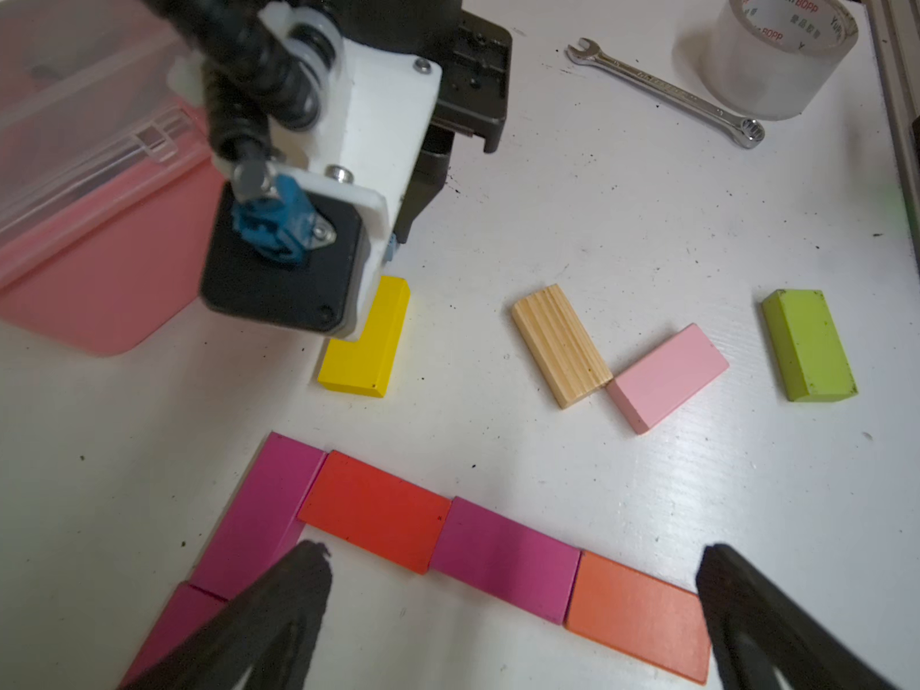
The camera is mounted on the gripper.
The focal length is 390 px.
Operator: left/right distance from the fingertips to the green block @ (809, 344)
Robot: 162mm right
Operator: What lateral and vertical jog brings the TCP onto the line toward the pink case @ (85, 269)?
Robot: 178mm left and 42mm up
Operator: sideways move needed to align with the pink block @ (668, 377)?
Robot: 78mm right
Operator: Distance, please: fingertips to the wooden block @ (560, 344).
Robot: 120mm
